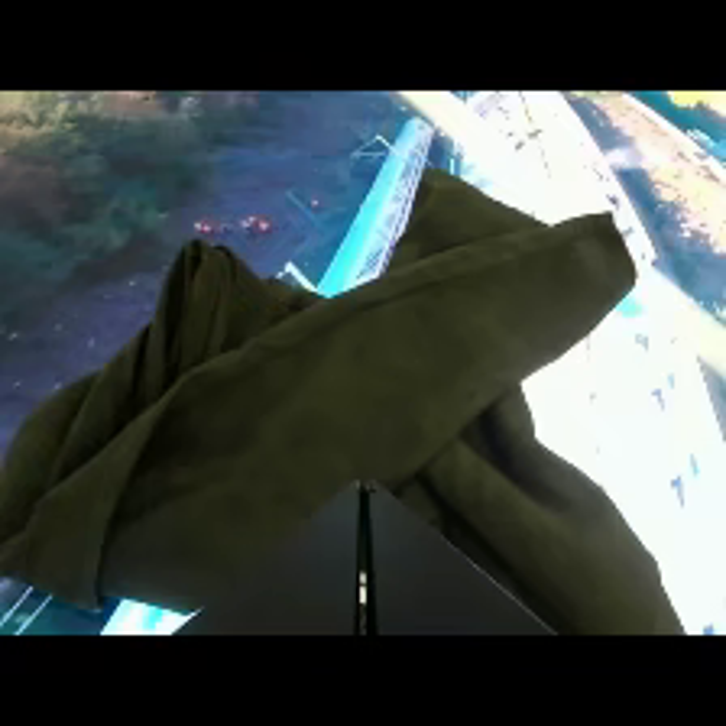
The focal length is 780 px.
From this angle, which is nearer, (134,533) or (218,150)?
(134,533)

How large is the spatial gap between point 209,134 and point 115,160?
0.082m

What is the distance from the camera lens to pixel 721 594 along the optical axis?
0.507 meters

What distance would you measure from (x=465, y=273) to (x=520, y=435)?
0.114 meters

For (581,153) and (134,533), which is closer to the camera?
(134,533)

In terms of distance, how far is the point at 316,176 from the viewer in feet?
2.134

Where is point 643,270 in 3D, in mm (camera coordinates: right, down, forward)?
(242, -83, 618)

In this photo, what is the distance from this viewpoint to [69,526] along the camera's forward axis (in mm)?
445

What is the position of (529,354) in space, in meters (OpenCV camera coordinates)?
(0.129, -0.014, 0.525)

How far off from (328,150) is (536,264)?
225mm

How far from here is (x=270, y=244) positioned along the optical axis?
0.618 meters

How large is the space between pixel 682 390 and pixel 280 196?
1.138ft

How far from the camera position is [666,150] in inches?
26.56

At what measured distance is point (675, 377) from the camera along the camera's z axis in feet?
1.895

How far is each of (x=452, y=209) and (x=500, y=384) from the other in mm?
156

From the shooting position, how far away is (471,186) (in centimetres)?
61.0

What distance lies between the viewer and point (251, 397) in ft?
1.573

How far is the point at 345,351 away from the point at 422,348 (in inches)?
1.98

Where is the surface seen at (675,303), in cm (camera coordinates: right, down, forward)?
(26.3, -5.7, 60.6)

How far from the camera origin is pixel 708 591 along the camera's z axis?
50.7 cm

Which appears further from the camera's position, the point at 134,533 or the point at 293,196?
the point at 293,196
